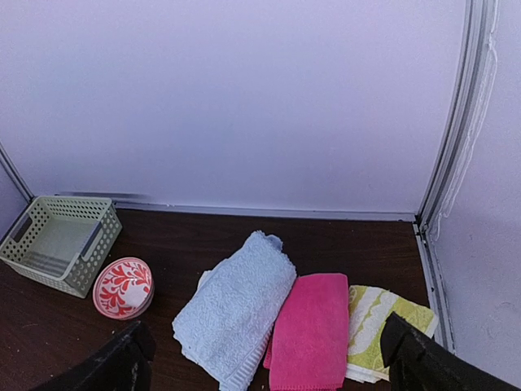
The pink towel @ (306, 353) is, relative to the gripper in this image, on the right.
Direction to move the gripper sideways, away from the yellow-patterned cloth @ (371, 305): left.
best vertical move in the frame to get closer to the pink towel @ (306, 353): down
